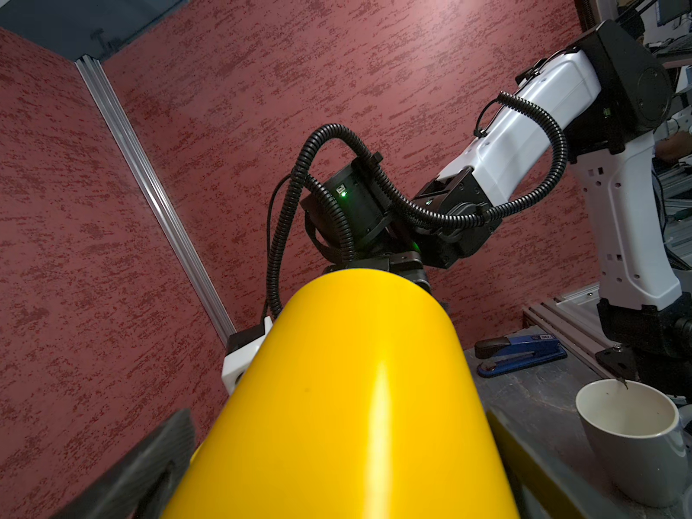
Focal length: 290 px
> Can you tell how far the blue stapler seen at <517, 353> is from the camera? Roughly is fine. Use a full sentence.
The distance between the lens and the blue stapler seen at <517, 353> is 58 cm.
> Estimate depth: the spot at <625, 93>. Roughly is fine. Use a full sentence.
The distance between the lens and the spot at <625, 93> is 29 cm.
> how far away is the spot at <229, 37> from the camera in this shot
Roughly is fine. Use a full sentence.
Seen from the camera, the spot at <229, 37> lies at a depth of 64 cm.
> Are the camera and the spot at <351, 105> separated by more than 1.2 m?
no
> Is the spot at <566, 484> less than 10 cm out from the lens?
yes
